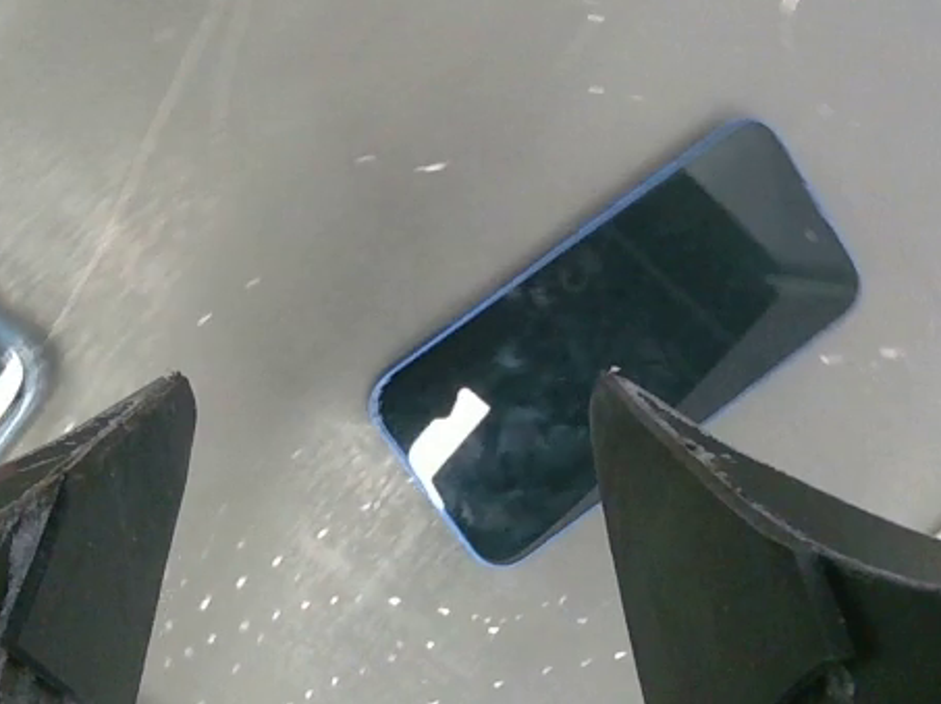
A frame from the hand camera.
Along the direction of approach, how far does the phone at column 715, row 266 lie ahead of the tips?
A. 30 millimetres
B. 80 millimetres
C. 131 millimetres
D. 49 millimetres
B
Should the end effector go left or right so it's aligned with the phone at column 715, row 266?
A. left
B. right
B
